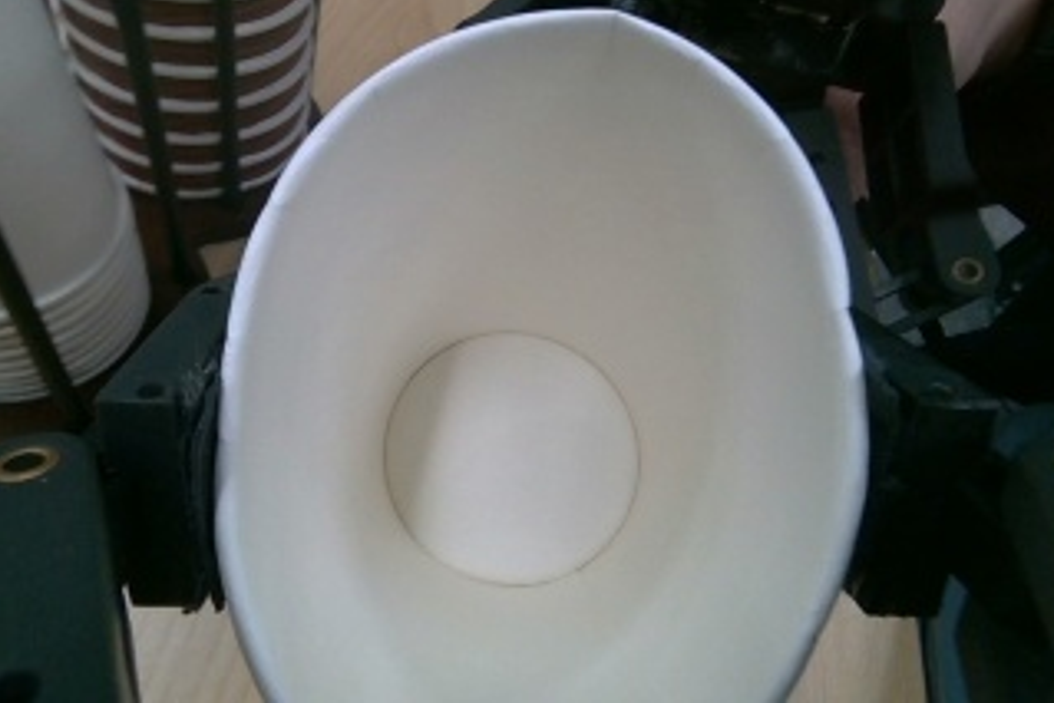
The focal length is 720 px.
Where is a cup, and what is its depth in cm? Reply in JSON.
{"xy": [523, 209], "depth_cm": 9.9}
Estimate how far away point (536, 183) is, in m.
0.096
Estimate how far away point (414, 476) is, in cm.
12.3
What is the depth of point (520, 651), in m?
0.090
